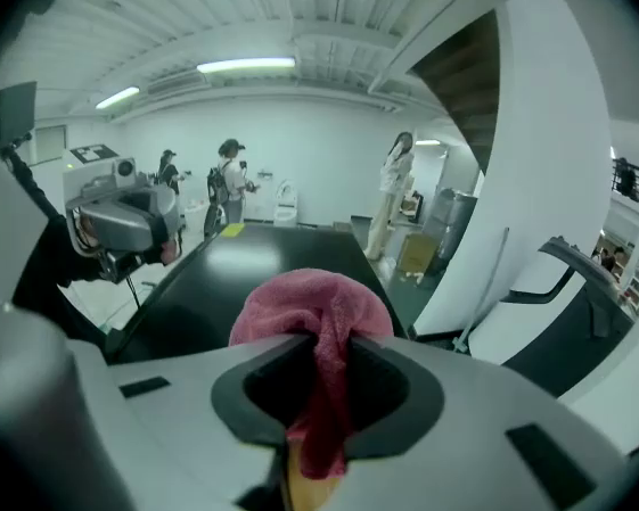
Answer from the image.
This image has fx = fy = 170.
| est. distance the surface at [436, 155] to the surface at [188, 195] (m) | 5.69 |
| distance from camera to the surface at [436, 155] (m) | 3.00 |
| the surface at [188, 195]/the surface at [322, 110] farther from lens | surface at [188, 195] |
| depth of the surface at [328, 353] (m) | 0.09 |
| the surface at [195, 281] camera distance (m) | 0.25 |
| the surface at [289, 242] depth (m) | 0.40 |
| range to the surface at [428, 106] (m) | 1.87 |
